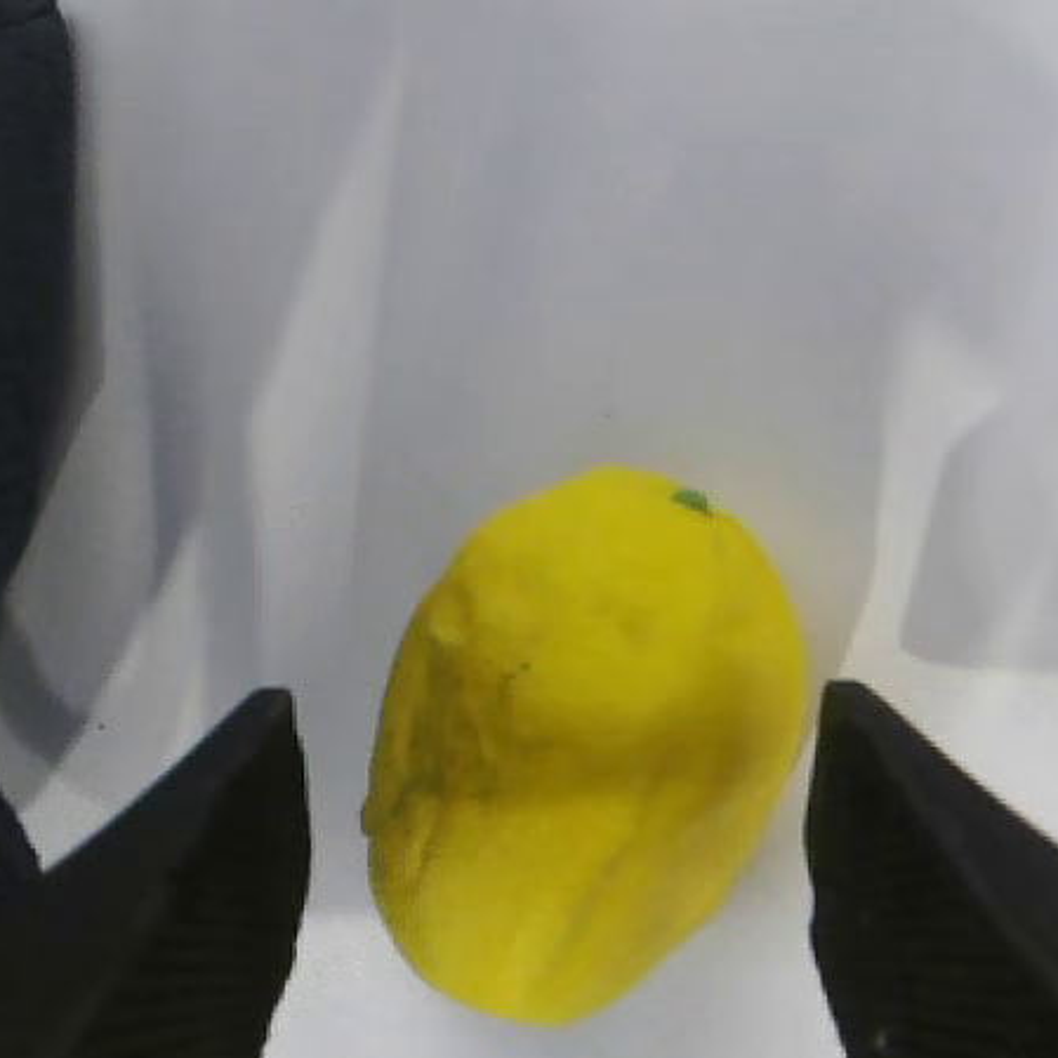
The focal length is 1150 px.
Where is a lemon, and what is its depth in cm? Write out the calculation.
Position in the image: (590, 731)
Opposite edges: (453, 997), (703, 496)
Apparent size = sqrt((703 - 453)^2 + (997 - 496)^2) = 560 px
Real size: about 6.4 cm
Depth = focal length * real size / apparent size = 1150 * 6.4 / 560 = 13.1 cm
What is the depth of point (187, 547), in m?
0.209
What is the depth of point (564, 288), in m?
0.167
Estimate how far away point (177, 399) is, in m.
0.207
